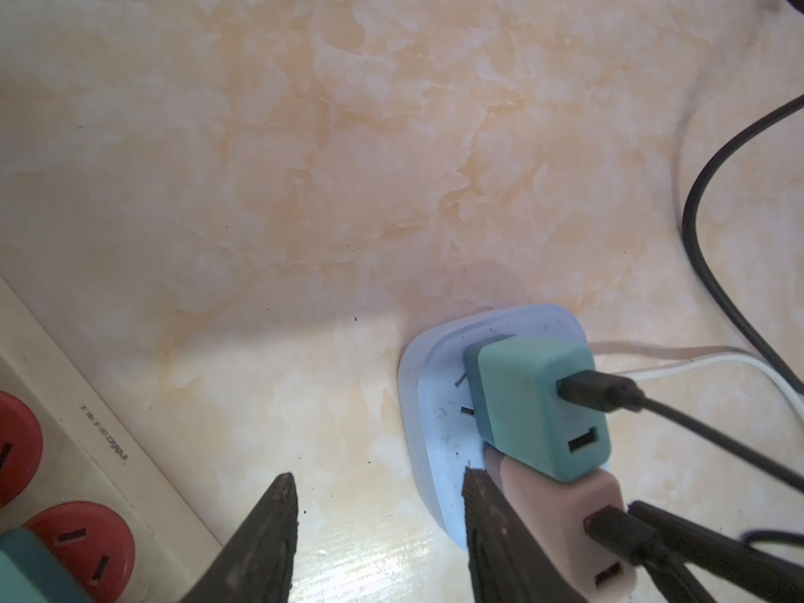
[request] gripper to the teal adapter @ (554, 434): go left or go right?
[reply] right
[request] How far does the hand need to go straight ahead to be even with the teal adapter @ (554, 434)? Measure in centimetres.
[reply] 2.3cm
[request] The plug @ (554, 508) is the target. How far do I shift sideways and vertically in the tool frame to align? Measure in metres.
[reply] right: 0.061m; down: 0.024m
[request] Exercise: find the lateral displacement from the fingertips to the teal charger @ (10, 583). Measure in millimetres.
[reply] left: 91mm
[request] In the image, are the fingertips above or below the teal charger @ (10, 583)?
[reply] above
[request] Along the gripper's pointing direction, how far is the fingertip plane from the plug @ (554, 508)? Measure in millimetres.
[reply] 14mm
